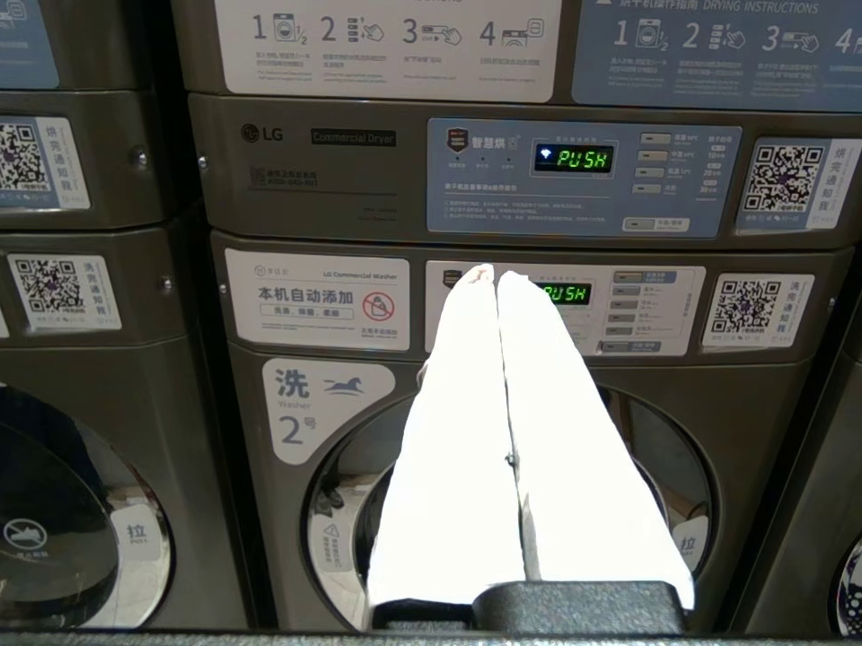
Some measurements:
(1) Would the QR-code sticker at (x=64, y=281) make it through a 2 inches-wide passage?
Solution: nope
(2) distance the QR code sticker at (x=786, y=167) and the QR-code sticker at (x=64, y=281)
(Unit: inches) Just the number.
Solution: 28
(3) distance camera the QR-code sticker at (x=64, y=281)
(Unit: inches) Just the number.
Solution: 24
